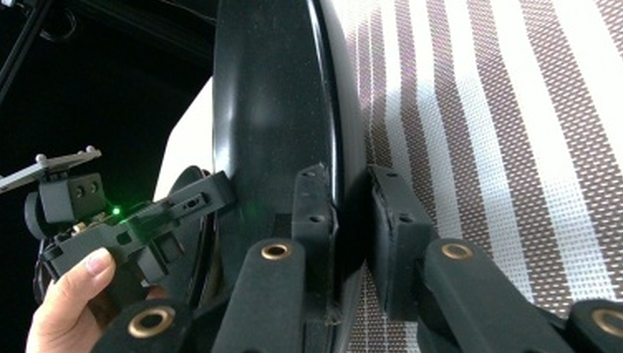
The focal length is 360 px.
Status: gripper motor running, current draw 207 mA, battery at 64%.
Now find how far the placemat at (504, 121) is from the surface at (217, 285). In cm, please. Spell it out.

Twenty-five centimetres.

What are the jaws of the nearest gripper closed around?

The edge of a shiny black object

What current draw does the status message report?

The status message reports a current draw of 207 mA.

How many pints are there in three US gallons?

There are 24 US pints in three US gallons.

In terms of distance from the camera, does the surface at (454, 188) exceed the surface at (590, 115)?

Yes.

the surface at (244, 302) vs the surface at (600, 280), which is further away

The surface at (600, 280).

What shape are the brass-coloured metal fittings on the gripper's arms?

Round, like rings

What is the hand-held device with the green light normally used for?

Gripping and picking up objects

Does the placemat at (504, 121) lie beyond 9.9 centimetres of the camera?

Yes.

